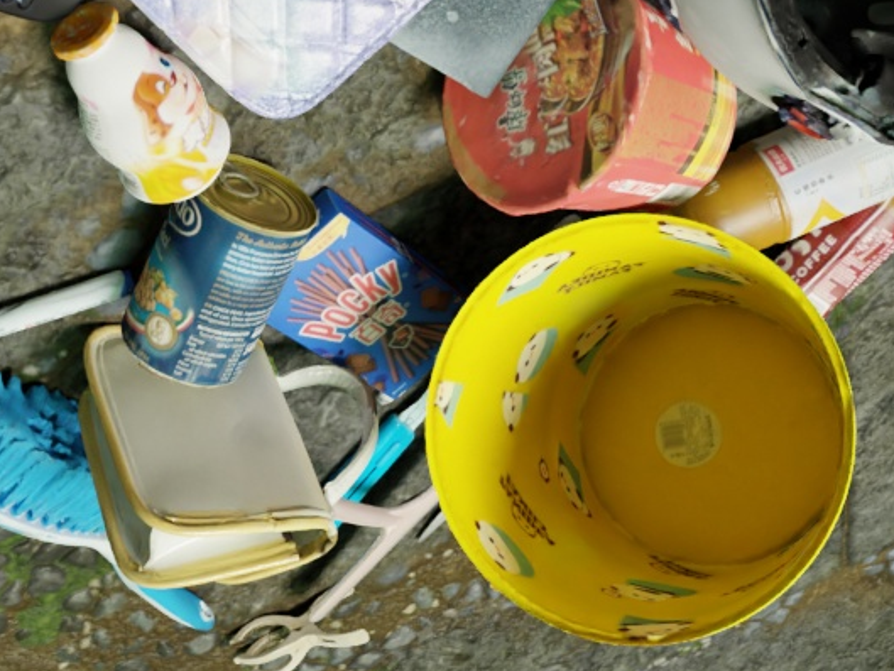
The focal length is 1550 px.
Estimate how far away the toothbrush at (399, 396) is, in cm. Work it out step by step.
Opposite edges: (582, 216), (387, 411)
True size across the line of sight ~ 17.9 cm
Size in pixels = sqrt((582 - 387)**2 + (411 - 216)**2) = 276 px
Depth = focal length * true size / size in pixels = 1550 * 17.9 / 276 = 100.5 cm
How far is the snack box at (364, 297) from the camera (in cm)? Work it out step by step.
Opposite edges: (298, 255), (439, 348)
True size across the line of sight ~ 10.3 cm
Size in pixels = sqrt((439 - 298)**2 + (348 - 255)**2) = 169 px
Depth = focal length * true size / size in pixels = 1550 * 10.3 / 169 = 94.5 cm
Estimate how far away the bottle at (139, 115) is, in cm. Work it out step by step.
Opposite edges: (69, 13), (203, 190)
True size across the line of sight ~ 11.0 cm
Size in pixels = sqrt((203 - 69)**2 + (190 - 13)**2) = 222 px
Depth = focal length * true size / size in pixels = 1550 * 11.0 / 222 = 76.8 cm
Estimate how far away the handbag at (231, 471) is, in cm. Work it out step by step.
Opposite edges: (94, 480), (352, 482)
True size across the line of sight ~ 14.9 cm
Size in pixels = sqrt((352 - 94)**2 + (482 - 480)**2) = 258 px
Depth = focal length * true size / size in pixels = 1550 * 14.9 / 258 = 89.5 cm
